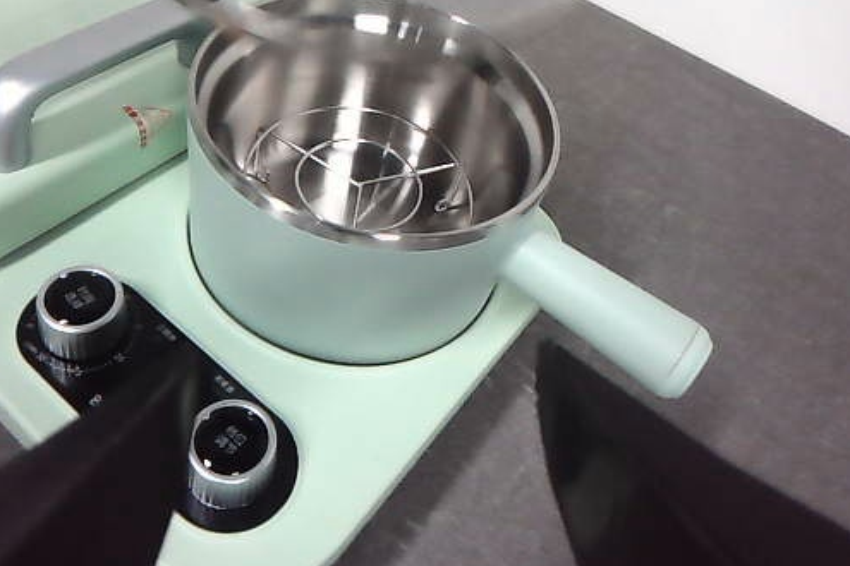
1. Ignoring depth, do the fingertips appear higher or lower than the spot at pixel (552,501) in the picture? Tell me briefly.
The fingertips are higher in the picture.
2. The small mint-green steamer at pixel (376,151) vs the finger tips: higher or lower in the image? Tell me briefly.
The small mint-green steamer at pixel (376,151) is higher in the image.
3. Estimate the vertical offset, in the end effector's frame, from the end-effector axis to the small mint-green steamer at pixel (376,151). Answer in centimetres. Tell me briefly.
Go 4.9 centimetres down.
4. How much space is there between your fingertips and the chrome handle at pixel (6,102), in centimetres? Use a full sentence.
From the fingertips, the distance to the chrome handle at pixel (6,102) comes to 24.7 centimetres.
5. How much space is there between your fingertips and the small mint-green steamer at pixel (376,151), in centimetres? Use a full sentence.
From the fingertips, the distance to the small mint-green steamer at pixel (376,151) comes to 25.6 centimetres.
